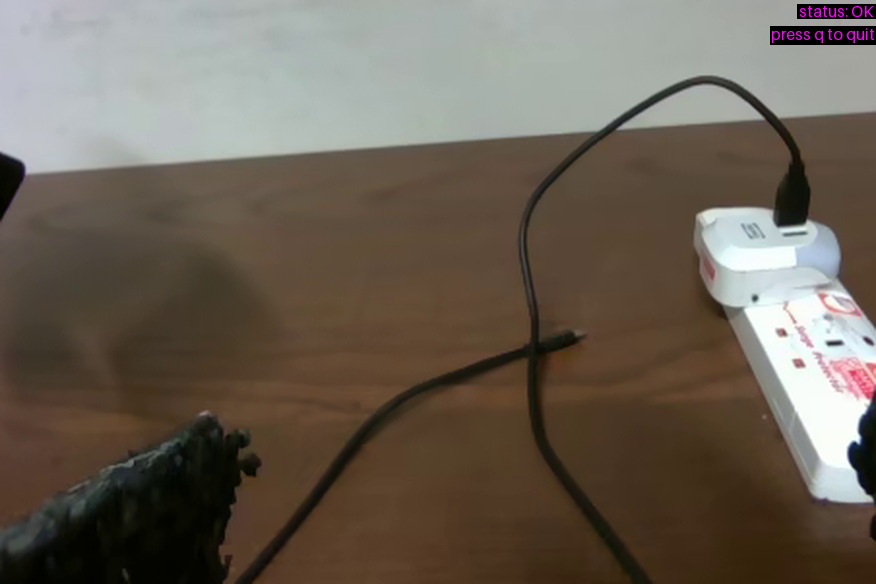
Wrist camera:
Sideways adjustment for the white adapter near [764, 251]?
0.123 m right
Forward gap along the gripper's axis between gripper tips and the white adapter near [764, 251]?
~0.221 m
